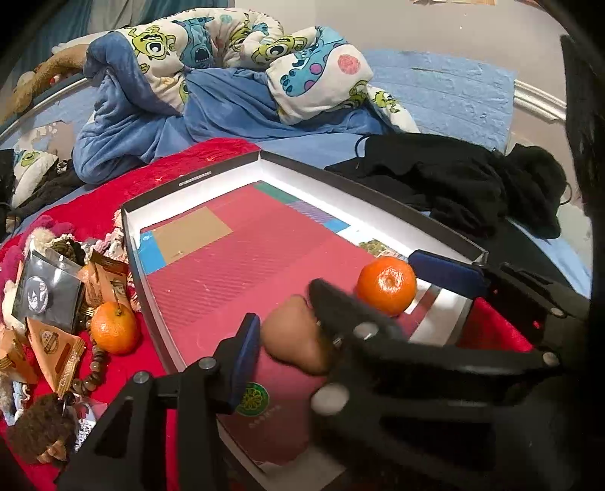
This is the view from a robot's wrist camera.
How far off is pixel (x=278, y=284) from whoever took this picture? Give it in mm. 162
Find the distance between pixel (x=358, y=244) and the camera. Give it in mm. 194
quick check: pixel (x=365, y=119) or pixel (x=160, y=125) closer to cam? pixel (x=160, y=125)
